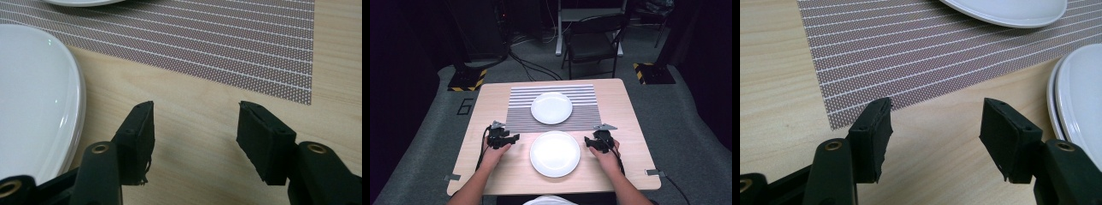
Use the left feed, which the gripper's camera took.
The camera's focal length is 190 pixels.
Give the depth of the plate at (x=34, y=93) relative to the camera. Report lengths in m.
Roughly 0.142 metres.
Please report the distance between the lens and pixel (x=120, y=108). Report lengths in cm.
Roughly 13.4 centimetres.
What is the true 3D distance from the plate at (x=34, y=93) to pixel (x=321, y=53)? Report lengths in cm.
Roughly 22.5 centimetres.
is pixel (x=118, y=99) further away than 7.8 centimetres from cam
Yep.
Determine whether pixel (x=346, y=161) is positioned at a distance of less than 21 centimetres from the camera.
Yep.
